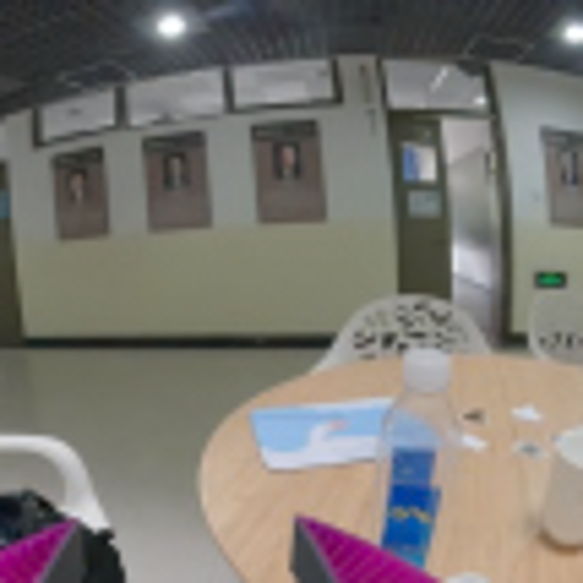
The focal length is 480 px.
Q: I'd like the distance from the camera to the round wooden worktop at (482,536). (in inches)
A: around 16.6 inches
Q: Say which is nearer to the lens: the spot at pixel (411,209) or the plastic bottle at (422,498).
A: the plastic bottle at (422,498)
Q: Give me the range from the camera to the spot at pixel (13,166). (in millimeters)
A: around 4228 millimeters
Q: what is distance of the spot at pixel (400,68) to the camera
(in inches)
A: around 155.8 inches
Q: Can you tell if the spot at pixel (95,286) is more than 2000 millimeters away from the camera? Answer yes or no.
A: yes
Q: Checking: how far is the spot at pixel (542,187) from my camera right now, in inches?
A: around 153.5 inches
